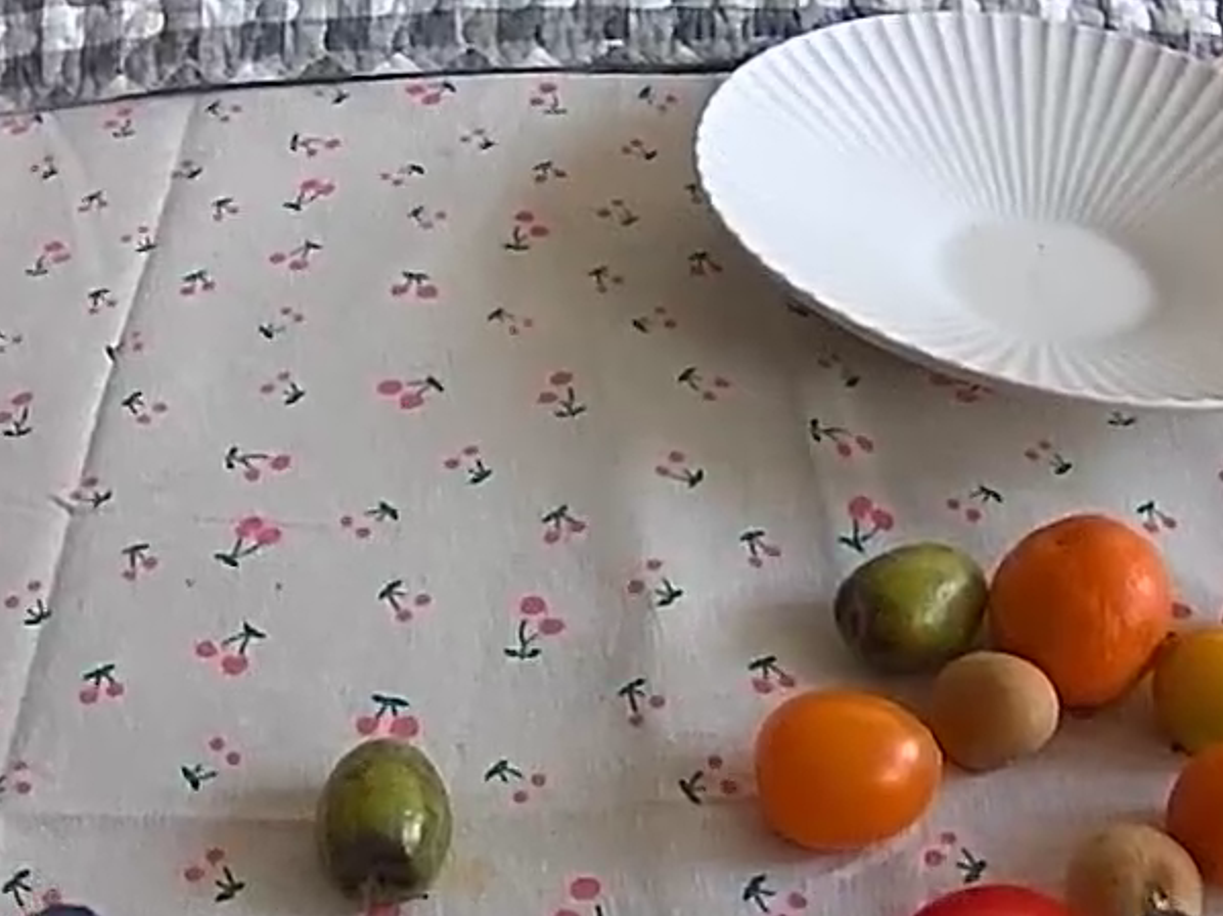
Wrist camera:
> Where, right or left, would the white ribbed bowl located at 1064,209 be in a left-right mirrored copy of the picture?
left
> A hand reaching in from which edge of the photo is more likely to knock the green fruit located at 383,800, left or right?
left
